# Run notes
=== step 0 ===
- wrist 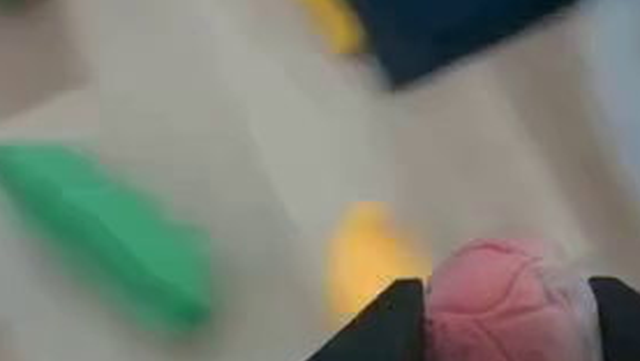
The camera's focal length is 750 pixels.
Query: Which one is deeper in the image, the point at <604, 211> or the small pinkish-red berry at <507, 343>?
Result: the point at <604, 211>
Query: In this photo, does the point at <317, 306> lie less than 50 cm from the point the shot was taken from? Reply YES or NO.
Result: YES
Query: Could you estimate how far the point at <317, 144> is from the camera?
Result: 27.5 cm
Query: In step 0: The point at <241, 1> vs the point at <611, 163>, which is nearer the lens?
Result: the point at <611, 163>
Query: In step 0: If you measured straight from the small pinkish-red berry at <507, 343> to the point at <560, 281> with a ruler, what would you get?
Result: 1.1 cm
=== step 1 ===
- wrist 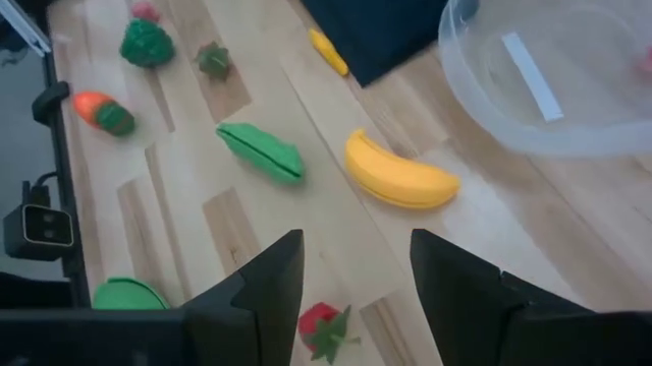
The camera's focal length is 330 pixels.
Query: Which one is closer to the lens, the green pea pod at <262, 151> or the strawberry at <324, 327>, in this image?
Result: the strawberry
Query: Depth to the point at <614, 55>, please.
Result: 25.1 cm
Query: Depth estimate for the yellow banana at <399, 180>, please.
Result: 23.9 cm
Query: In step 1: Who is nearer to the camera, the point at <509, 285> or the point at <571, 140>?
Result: the point at <509, 285>
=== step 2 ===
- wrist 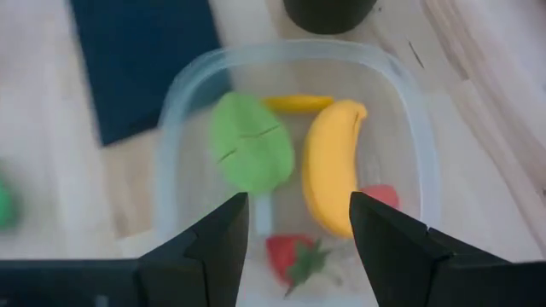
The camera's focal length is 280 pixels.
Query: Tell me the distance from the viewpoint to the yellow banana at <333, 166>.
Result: 18.1 cm
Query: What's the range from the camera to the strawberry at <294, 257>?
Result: 17.2 cm
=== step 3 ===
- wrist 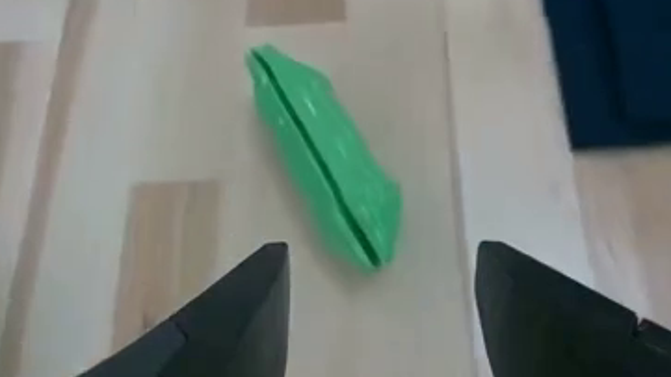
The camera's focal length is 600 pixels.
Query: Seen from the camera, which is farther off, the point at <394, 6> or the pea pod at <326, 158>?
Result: the point at <394, 6>
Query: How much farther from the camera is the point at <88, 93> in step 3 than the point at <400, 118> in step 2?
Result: 4.5 cm
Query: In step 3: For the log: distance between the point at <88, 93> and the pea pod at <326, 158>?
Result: 12.3 cm
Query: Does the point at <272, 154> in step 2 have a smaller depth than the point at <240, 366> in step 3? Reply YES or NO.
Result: NO
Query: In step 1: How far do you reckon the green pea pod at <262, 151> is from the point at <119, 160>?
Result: 19.7 cm
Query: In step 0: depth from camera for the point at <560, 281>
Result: 9.3 cm
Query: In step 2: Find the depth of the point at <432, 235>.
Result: 6.9 cm
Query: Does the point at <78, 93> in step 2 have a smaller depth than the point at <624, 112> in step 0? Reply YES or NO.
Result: NO
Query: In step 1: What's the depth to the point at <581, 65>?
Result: 25.6 cm
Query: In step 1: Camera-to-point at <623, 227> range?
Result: 21.7 cm
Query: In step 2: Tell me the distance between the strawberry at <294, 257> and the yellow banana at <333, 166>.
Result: 6.2 cm
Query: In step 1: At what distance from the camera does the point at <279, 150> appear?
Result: 28.1 cm
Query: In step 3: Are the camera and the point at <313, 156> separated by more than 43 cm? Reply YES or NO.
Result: NO
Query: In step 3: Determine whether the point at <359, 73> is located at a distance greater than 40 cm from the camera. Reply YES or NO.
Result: NO
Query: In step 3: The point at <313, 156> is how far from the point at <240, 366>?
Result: 15.2 cm
